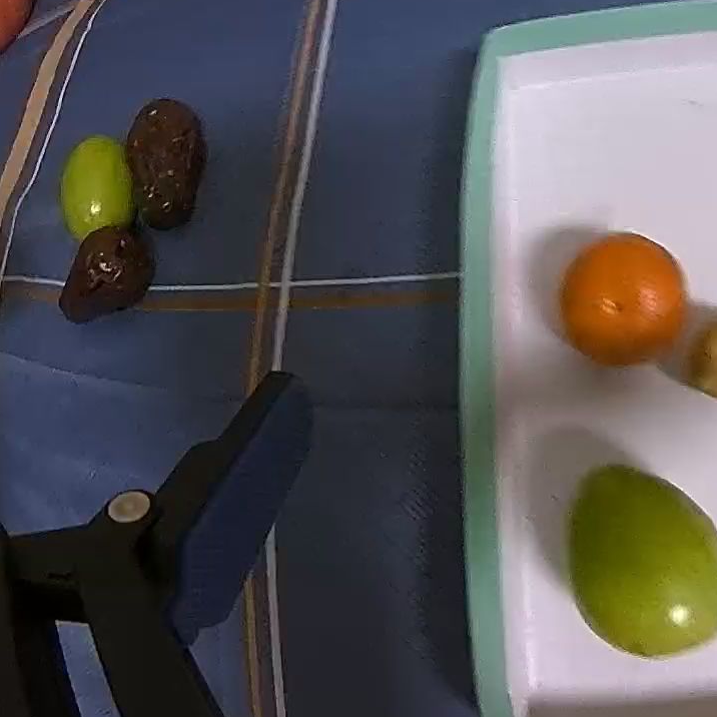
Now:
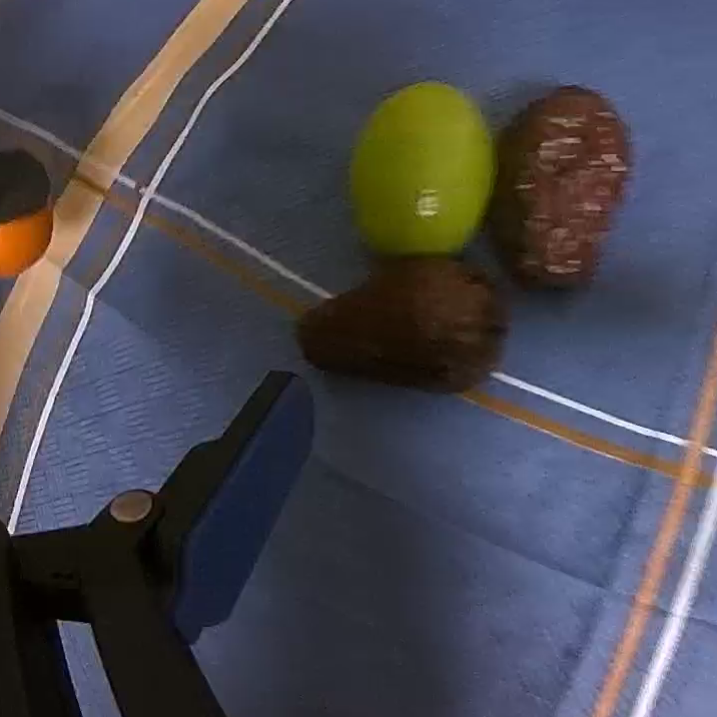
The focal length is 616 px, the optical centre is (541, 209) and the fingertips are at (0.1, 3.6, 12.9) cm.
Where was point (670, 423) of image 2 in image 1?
[249, 275]
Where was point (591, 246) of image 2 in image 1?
[177, 190]
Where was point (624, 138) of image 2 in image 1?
[184, 117]
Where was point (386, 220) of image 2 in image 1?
[80, 224]
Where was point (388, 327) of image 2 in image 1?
[81, 278]
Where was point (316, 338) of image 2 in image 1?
[67, 310]
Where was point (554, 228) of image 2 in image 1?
[149, 188]
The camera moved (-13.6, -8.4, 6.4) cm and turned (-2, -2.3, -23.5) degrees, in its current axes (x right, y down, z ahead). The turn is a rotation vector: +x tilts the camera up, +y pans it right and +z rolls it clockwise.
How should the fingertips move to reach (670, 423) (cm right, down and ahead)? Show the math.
Same point in image 1: (249, 275)
Lens distortion: too large to triangulate
Depth ~ 15.4 cm
Right of the camera ~ 3.4 cm
Down from the camera ~ 5.7 cm
From the fingertips = (right, down, depth) - fingertips = (3.4, 5.7, 15.4) - (0.1, 3.6, 12.9) = (3.3, 2.1, 2.5) cm
Between the fingers? no
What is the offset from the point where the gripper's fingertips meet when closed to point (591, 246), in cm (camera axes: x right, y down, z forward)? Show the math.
Same point in image 1: (177, 190)
Lens distortion: too large to triangulate
Depth ~ 16.2 cm
Right of the camera = (x - centre x) * depth / focal length = (591 - 541) * 16.2 / 616 = 1.3 cm
Down from the camera = (y - centre y) * depth / focal length = (246 - 209) * 16.2 / 616 = 1.0 cm
From the fingertips = (right, down, depth) - fingertips = (1.3, 1.0, 16.2) - (0.1, 3.6, 12.9) = (1.2, -2.6, 3.3) cm
Between the fingers? no
